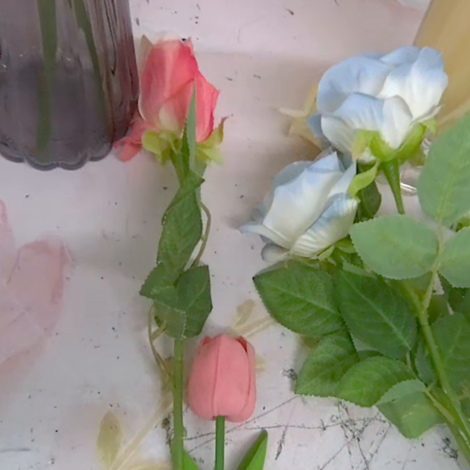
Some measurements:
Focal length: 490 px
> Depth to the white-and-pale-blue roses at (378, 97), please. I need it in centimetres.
25.8cm
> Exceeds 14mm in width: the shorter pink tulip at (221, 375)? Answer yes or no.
yes
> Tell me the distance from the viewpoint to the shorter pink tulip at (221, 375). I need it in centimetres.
25.1cm
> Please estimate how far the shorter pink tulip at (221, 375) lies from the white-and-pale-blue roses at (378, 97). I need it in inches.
6.2in
